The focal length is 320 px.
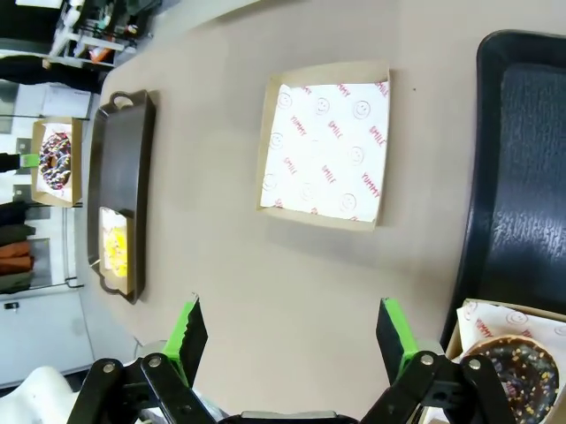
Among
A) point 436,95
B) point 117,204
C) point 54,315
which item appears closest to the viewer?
point 436,95

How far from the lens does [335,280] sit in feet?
1.010

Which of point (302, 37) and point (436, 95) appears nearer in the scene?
point (436, 95)

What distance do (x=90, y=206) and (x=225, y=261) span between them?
47.9 centimetres

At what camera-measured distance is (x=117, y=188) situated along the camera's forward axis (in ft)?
1.978

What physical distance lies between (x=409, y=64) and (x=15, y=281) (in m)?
3.956

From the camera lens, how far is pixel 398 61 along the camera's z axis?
0.841ft

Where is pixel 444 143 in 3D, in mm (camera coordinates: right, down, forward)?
(133, -62, 238)

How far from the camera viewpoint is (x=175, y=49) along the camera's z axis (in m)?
0.474

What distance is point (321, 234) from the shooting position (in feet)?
1.035

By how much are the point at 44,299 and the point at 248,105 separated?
3.951 meters

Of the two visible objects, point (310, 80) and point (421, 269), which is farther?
point (310, 80)

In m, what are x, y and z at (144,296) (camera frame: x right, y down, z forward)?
(-0.262, 0.146, 0.552)

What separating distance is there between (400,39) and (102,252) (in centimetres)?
64.4

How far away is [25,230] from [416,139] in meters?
3.885

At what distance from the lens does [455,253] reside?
0.774 ft

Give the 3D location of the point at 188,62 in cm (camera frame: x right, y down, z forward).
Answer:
(-15.0, -24.7, 44.8)

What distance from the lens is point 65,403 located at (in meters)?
0.495

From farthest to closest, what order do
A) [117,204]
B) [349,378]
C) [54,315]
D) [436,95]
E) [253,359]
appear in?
[54,315], [117,204], [253,359], [349,378], [436,95]

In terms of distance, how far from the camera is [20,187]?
2.814m

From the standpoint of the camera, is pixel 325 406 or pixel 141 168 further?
pixel 141 168

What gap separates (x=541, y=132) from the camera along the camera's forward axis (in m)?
0.182

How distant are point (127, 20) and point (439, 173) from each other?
118.44 inches
